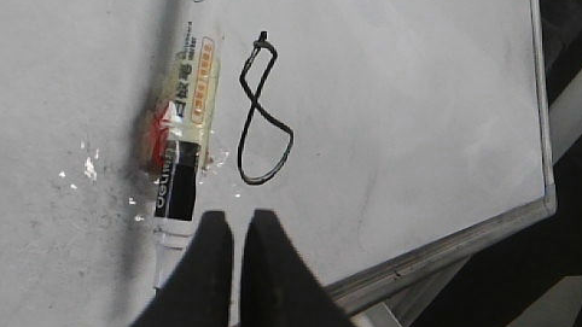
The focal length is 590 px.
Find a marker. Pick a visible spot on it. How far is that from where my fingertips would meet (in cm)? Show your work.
Where the fingertips would meet: at (240, 253), depth ≈ 11.6 cm
Marker: at (186, 120), depth ≈ 22.1 cm
Ahead = object depth - fingertip depth = 22.1 - 11.6 = 10.5 cm
Right of the fingertips ≈ -2.0 cm
Down from the fingertips ≈ -2.0 cm
Total distance = √(ahead² + right² + down²) = √(10.5² + (-2.0)² + (-2.0)²) = 10.9 cm
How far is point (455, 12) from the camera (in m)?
0.456
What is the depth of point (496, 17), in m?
0.519
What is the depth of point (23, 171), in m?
0.197
